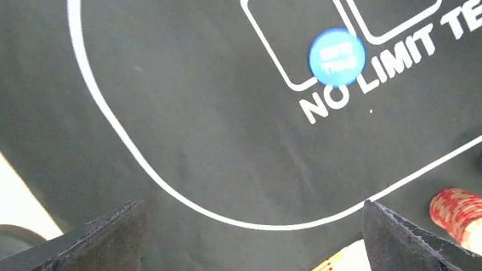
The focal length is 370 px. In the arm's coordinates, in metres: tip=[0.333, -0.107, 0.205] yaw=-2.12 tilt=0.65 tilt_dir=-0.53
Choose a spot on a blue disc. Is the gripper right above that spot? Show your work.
Blue disc: at (337, 52)
Spot straight below the gripper: (266, 134)
Gap right in the image ≈ 0.061 m
Gap up in the image ≈ 0.073 m
Image right, in the arm's axes = (cos(yaw), sin(yaw)) = (cos(-2.12), sin(-2.12)) = (-0.522, -0.853)
Image up, in the arm's axes = (-sin(yaw), cos(yaw)) = (0.853, -0.522)
Move = gap right * image right + gap up * image up = 0.061 * (-0.522, -0.853) + 0.073 * (0.853, -0.522) = (0.030, -0.090) m
Target = tip + move = (0.333, -0.107) + (0.030, -0.090) = (0.363, -0.197) m
Distance to move = sqrt(0.030^2 + (-0.090)^2) = 0.095 m
Lined up (within 0.02 m)? 0.095 >= 0.02, so no
